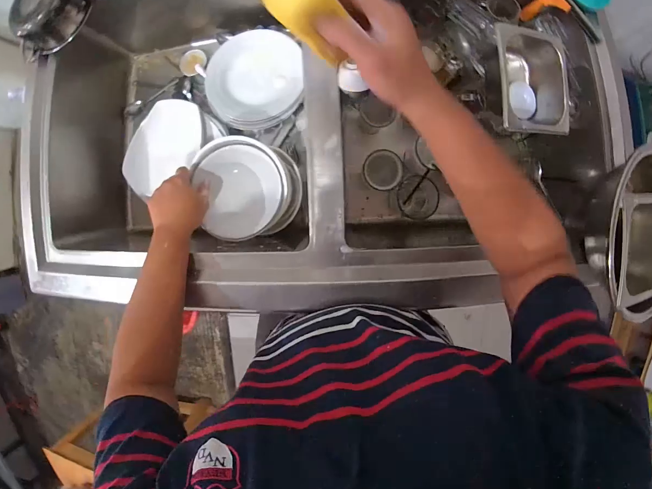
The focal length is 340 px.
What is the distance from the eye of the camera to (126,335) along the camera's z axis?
36.4 centimetres

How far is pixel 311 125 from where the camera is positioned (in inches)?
17.49

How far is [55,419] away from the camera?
162.2 centimetres

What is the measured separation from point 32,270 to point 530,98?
1029 mm

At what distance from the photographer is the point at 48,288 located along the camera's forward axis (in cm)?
47.5

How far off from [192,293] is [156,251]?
10.5cm

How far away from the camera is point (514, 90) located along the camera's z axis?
0.519 meters

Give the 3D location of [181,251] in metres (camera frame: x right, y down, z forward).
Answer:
(-0.204, 0.012, 0.445)

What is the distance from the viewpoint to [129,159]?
2.148 feet

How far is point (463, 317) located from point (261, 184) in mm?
1246

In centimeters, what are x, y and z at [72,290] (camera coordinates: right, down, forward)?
(-45.7, 9.5, 48.0)

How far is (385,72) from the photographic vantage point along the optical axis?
249 mm

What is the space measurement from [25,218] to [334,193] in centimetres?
59.1

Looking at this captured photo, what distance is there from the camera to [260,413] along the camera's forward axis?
25.6 cm

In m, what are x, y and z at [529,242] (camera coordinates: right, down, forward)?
(0.201, 0.002, 0.287)

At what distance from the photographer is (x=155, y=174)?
26.22 inches
